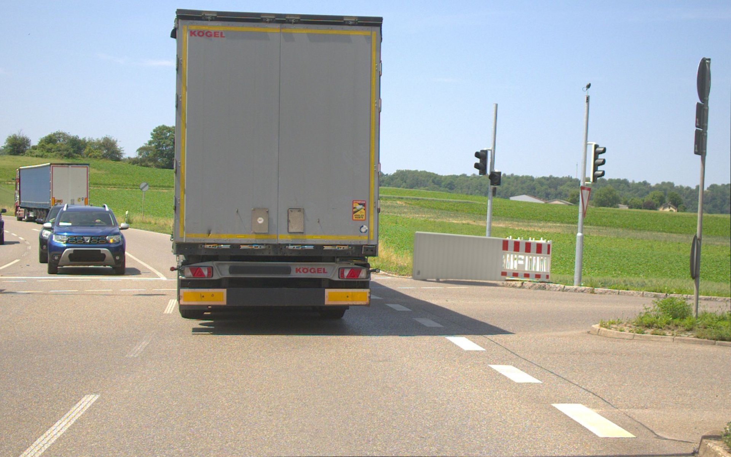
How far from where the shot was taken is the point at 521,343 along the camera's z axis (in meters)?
16.1

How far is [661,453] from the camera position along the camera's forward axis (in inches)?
338

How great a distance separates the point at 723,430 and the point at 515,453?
1.88 meters

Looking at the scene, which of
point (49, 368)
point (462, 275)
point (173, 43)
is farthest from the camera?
point (462, 275)

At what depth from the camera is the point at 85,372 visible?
1257 cm

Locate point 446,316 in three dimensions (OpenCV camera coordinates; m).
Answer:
(1.30, 1.44, 20.48)

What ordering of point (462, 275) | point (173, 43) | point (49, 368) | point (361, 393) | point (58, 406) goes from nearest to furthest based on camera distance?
point (58, 406), point (361, 393), point (49, 368), point (173, 43), point (462, 275)

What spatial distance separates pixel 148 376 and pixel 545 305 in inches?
510

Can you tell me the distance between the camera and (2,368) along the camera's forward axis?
41.8 feet

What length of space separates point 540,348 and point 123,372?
17.5 feet

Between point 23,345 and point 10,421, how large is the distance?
5.49 meters

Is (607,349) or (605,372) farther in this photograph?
(607,349)

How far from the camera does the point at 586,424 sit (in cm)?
968

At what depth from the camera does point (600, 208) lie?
29.2 meters

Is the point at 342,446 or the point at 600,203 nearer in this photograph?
the point at 342,446

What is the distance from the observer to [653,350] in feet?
51.2

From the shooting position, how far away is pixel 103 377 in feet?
40.4

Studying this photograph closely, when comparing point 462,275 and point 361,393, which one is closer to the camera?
point 361,393

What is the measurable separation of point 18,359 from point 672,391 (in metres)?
6.59

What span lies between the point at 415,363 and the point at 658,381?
268cm

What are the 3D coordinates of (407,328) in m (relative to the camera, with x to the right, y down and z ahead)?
(0.62, 1.44, 18.09)

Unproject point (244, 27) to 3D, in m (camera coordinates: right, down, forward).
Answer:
(-1.41, -2.34, 15.61)

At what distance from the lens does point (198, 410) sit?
10237mm
